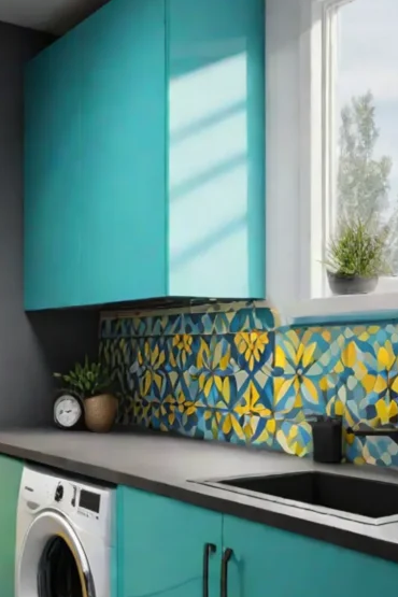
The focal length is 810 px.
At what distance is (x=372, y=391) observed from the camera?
2.28 metres

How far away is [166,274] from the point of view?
8.01 feet

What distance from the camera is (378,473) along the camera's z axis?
213cm

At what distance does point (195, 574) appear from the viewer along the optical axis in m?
1.74

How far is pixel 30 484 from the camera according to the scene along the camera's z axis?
234cm

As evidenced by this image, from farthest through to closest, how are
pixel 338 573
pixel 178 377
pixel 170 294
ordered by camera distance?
pixel 178 377, pixel 170 294, pixel 338 573

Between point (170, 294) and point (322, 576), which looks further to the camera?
point (170, 294)

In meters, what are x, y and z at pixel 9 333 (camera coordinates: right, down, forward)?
(-0.79, 0.15, 3.32)

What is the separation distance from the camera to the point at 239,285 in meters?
2.62

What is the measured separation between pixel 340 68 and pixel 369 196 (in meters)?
0.43

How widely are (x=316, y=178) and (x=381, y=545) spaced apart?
4.81 ft

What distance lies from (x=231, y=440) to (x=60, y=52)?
5.19ft

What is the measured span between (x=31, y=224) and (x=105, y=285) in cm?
71

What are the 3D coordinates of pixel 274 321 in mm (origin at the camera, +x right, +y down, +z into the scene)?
(243, 75, 2622)

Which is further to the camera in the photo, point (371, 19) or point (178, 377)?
point (178, 377)

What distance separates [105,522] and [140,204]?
1.03 meters

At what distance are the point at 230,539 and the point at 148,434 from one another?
1.37m

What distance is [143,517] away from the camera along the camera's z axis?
6.31ft

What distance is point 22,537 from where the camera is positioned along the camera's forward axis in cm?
236

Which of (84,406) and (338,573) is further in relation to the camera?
(84,406)

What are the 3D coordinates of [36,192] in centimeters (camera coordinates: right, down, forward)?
(-66, -43, 326)

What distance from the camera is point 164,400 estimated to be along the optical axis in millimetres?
3103

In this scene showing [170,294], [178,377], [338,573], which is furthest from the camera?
[178,377]
